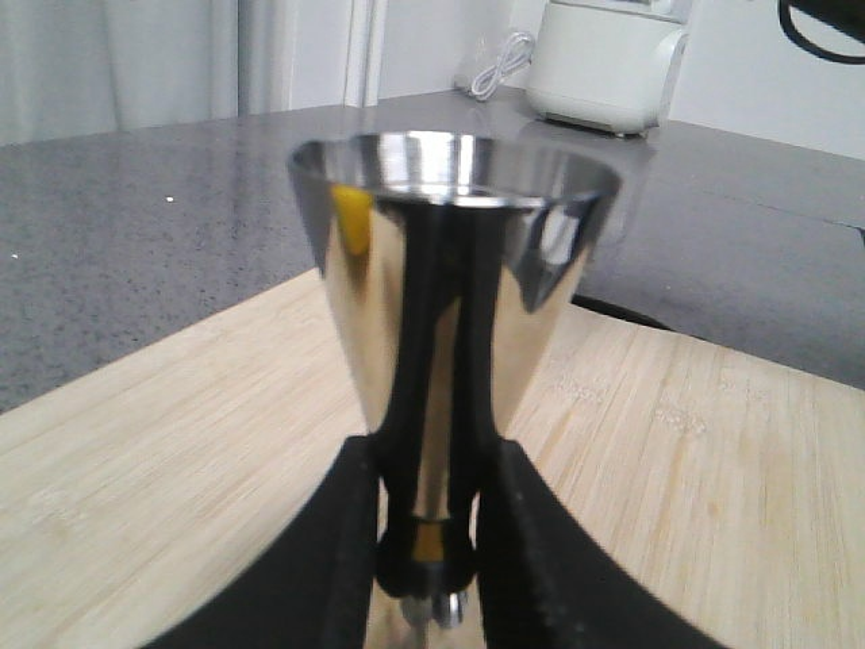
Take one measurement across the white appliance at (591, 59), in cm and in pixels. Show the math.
True size ≈ 19.5 cm
Opposite edges: (537, 47), (672, 77)
Size in the image = √((672 - 537)² + (77 - 47)²) = 138 px
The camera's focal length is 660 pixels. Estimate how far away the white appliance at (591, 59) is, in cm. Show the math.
Distance from the camera = focal length × true size / size in the image = 660 × 19.5 / 138 = 93.3 cm
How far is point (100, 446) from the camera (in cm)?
20.1
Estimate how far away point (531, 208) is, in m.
0.07
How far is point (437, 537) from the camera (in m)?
0.10
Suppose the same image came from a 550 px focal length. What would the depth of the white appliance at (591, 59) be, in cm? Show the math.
Distance from the camera = focal length × true size / size in the image = 550 × 19.5 / 138 = 77.7 cm
